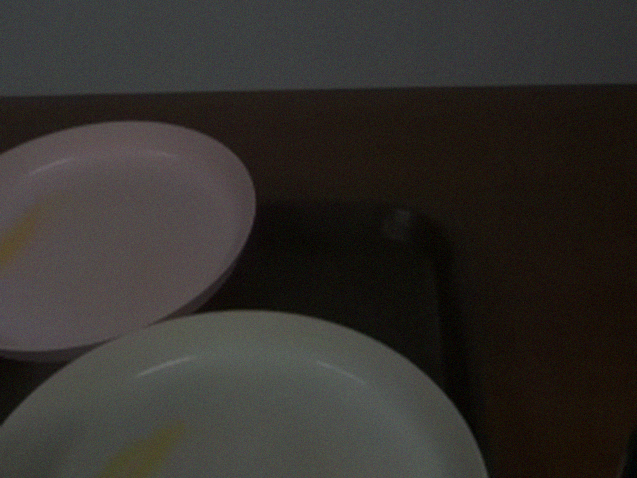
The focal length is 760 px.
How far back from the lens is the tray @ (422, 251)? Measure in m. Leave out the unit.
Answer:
0.425
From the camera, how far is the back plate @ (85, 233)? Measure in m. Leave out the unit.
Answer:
0.436
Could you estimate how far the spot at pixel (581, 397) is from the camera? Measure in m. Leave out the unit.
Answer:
0.338
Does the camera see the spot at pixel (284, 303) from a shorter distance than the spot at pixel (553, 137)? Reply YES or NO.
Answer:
YES
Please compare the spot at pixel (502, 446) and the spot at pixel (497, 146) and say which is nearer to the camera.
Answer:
spot at pixel (502, 446)
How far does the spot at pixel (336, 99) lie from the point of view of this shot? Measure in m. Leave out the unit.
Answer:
0.603
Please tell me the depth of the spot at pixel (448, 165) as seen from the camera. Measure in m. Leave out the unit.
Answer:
0.508
